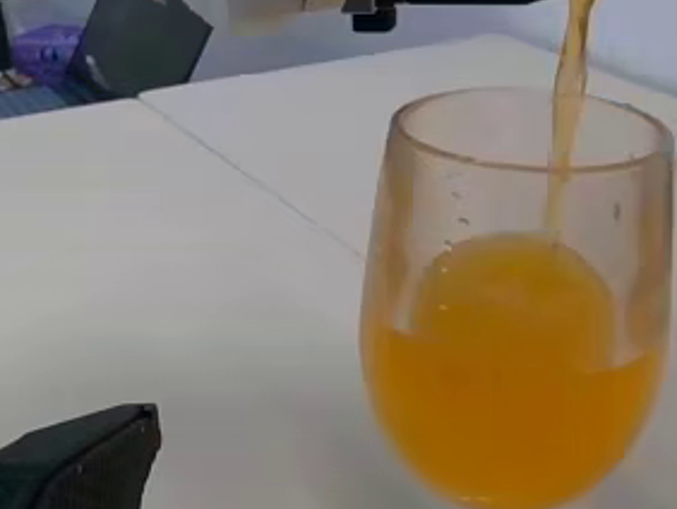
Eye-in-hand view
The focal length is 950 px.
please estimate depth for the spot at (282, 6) About 20.5 cm.
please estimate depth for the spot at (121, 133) About 68.4 cm.
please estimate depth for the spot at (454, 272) About 19.1 cm.
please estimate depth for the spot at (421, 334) About 19.6 cm.
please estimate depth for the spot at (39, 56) About 125.9 cm.
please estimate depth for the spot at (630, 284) About 19.1 cm.
